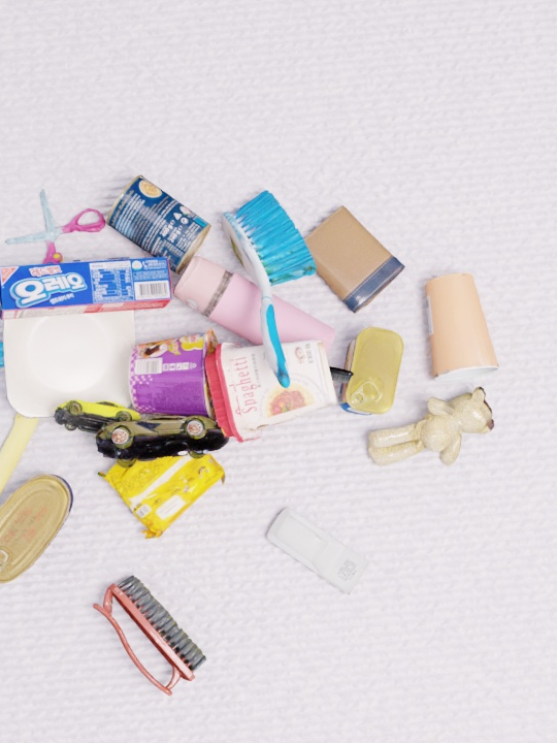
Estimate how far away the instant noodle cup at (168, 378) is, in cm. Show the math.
Edge pixels: (128, 374), (206, 374)
Real size across the line of sight ~ 9.4 cm
Size in pixels = 206 - 128 = 78 px
Focal length ~ 950 px
Depth = focal length * real size / size in pixels = 950 * 9.4 / 78 = 114.5 cm
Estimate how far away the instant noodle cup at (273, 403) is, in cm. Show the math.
Edge pixels: (208, 390), (336, 390)
Real size across the line of sight ~ 14.6 cm
Size in pixels = 336 - 208 = 128 px
Depth = focal length * real size / size in pixels = 950 * 14.6 / 128 = 108.4 cm
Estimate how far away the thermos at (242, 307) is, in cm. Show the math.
Edge pixels: (186, 267), (327, 347)
Real size across the line of sight ~ 20.0 cm
Size in pixels = sqrt((327 - 186)**2 + (347 - 267)**2) = 162 px
Depth = focal length * real size / size in pixels = 950 * 20.0 / 162 = 117.3 cm
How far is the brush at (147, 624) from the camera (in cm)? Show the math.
Edge pixels: (109, 585), (191, 680)
Real size across the line of sight ~ 15.1 cm
Size in pixels = sqrt((191 - 109)**2 + (680 - 585)**2) = 125 px
Depth = focal length * real size / size in pixels = 950 * 15.1 / 125 = 114.8 cm
